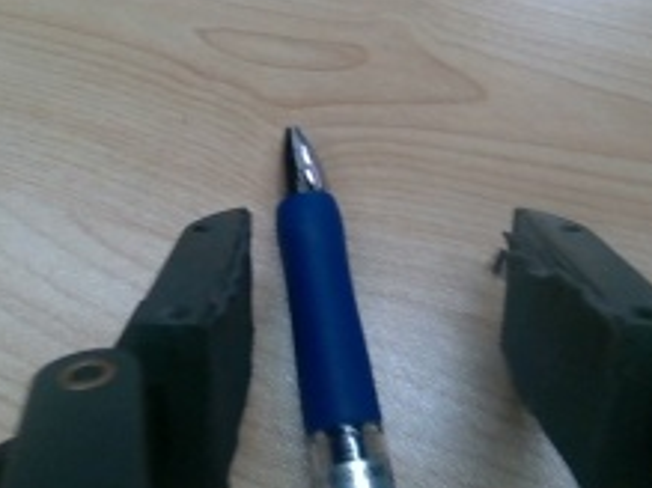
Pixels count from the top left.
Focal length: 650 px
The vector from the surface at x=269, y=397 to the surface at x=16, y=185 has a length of 0.06 metres.
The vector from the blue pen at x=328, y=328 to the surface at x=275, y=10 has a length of 0.08 metres.
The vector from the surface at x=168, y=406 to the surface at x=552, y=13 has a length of 0.12 metres.
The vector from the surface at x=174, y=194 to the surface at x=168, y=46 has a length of 0.04 metres.
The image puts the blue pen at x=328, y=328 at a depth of 0.10 metres.
